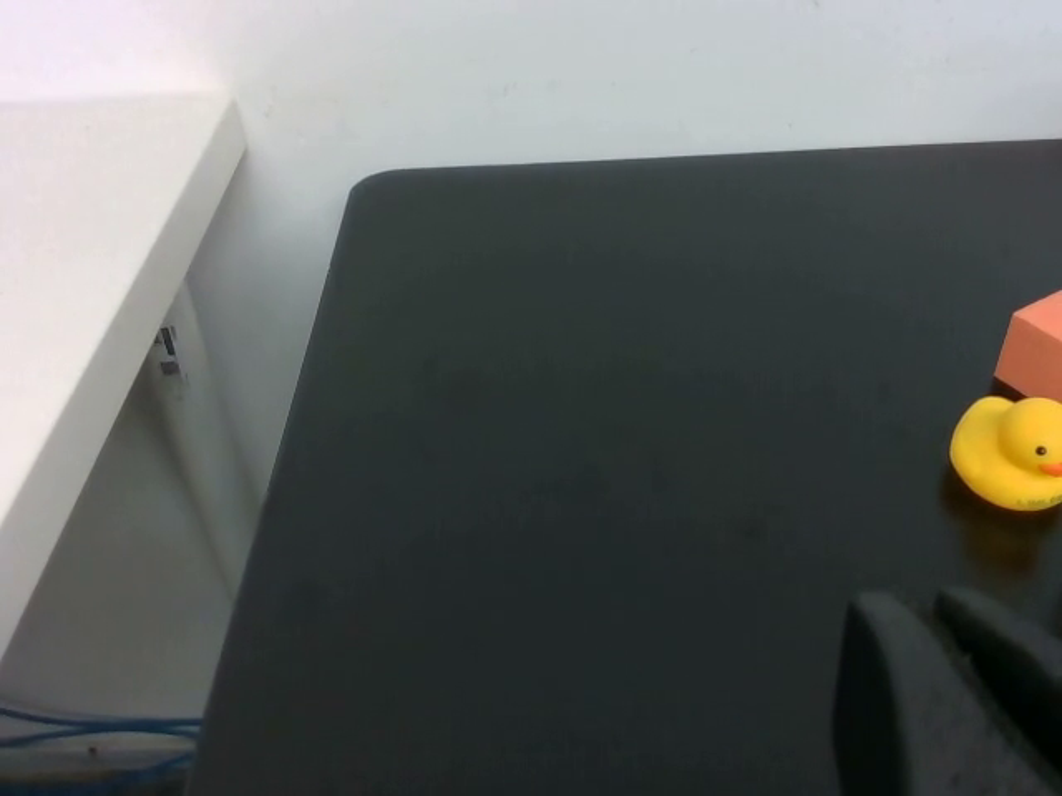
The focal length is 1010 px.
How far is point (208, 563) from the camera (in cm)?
101.3
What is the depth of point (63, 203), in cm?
60.7
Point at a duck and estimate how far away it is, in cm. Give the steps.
Position in the image: (1004, 440)
Endpoints: (1005, 398), (1005, 508)
Apparent size = 508 - 398 = 110 px
True size ≈ 5.0 cm
Depth = focal length * true size / apparent size = 1010 * 5.0 / 110 = 45.9 cm
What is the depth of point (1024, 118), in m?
0.70
